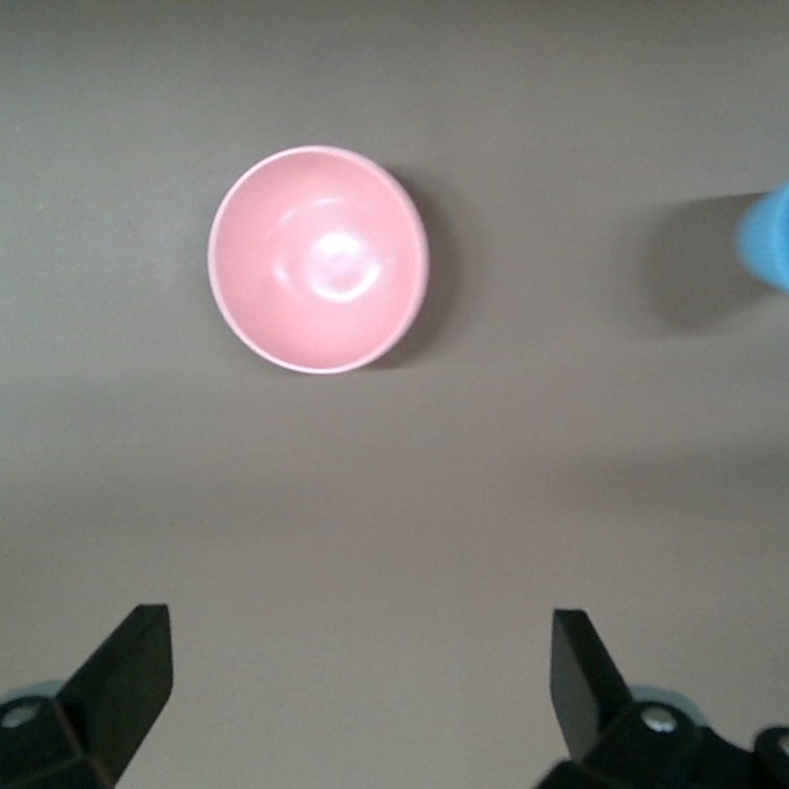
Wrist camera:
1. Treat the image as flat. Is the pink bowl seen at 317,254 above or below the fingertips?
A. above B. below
A
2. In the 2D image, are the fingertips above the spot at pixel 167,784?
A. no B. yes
B
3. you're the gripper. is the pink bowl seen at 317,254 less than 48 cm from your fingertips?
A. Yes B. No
A
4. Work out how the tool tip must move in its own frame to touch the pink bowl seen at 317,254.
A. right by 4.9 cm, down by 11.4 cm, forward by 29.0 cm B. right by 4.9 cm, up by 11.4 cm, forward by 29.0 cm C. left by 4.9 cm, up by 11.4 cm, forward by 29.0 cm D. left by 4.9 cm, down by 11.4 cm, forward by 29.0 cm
C
